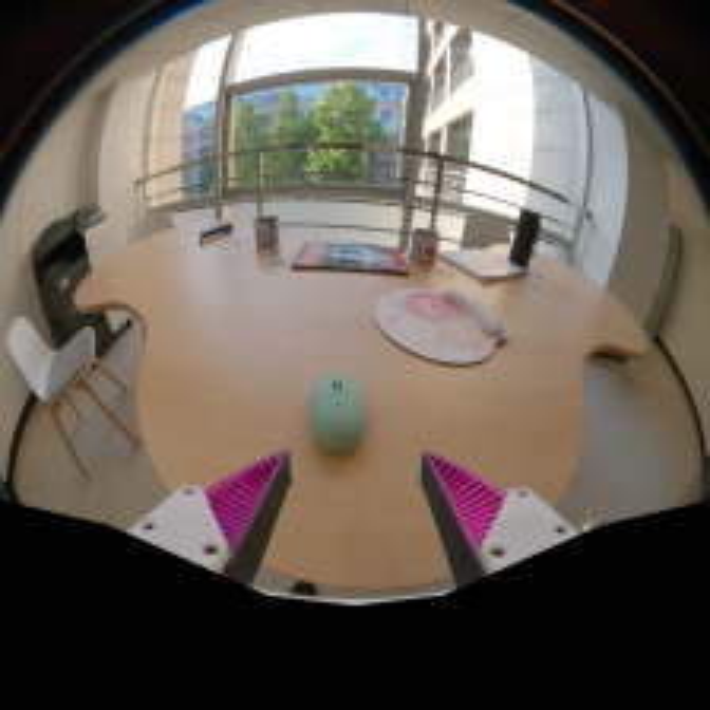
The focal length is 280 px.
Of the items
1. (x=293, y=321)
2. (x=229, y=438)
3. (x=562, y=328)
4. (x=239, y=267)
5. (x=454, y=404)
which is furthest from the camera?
(x=239, y=267)

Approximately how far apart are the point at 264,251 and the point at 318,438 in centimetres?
62.0

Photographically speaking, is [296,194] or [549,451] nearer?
[549,451]

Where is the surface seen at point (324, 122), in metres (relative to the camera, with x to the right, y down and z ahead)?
(-0.224, -1.696, 1.472)

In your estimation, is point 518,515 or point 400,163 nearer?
point 518,515

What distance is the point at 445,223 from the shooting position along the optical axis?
186.3 cm

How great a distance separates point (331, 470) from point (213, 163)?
2.478 meters

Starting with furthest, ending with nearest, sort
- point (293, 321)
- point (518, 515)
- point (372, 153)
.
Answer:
1. point (372, 153)
2. point (293, 321)
3. point (518, 515)

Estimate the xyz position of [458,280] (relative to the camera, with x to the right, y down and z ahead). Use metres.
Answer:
(0.251, -0.180, 0.633)

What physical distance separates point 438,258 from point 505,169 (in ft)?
5.709

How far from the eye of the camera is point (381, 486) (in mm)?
242

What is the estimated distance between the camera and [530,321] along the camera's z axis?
1.695 ft

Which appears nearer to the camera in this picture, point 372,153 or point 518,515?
point 518,515

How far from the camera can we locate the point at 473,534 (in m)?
0.074

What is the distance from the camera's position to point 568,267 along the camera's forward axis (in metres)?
1.014

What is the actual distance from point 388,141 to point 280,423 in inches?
80.94

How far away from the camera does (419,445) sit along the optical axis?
0.281 meters

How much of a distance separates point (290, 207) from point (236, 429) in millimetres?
2065

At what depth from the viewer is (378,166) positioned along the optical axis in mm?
1682

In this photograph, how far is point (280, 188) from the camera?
183.5 cm

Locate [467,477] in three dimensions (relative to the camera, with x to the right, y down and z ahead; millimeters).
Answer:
(54, 59, 117)

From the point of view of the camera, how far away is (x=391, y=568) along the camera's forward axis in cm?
17.7

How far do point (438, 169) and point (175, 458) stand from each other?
2037 millimetres
